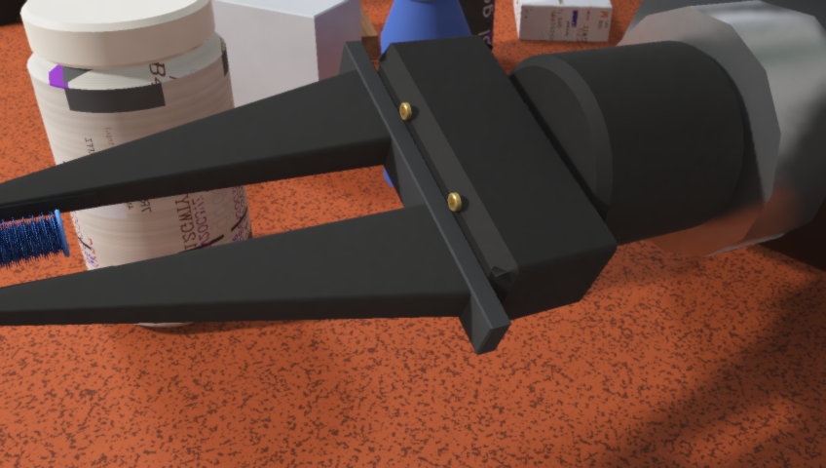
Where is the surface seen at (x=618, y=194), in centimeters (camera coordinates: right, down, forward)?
(5.6, -1.1, 20.9)

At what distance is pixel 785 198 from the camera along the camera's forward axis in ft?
0.748

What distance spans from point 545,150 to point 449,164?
0.096ft

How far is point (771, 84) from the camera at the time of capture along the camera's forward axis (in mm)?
217

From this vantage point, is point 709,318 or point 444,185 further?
point 709,318

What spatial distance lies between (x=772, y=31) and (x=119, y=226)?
22.6cm

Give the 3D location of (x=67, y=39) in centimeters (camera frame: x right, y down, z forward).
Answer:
(-10.8, -6.1, 23.9)

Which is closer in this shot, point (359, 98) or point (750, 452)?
point (359, 98)

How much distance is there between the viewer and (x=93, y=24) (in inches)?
9.36

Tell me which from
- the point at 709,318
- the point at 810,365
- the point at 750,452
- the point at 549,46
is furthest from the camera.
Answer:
the point at 549,46

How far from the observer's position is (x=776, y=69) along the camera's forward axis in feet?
0.716

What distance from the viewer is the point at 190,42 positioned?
255 mm

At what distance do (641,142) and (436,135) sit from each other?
0.184 feet

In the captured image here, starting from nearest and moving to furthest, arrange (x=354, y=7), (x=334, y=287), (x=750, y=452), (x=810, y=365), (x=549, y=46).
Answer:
1. (x=334, y=287)
2. (x=750, y=452)
3. (x=810, y=365)
4. (x=354, y=7)
5. (x=549, y=46)

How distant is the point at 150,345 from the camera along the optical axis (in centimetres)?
30.0

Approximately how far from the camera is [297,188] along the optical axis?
401 millimetres

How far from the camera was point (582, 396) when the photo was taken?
0.910ft

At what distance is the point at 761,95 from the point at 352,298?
133 mm

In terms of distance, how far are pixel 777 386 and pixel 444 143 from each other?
16.7cm

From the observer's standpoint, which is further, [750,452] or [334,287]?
[750,452]

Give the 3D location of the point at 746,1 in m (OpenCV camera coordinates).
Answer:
(0.109, -0.076, 0.248)

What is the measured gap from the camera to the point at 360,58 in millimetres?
232

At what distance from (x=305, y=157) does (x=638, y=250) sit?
0.661 ft
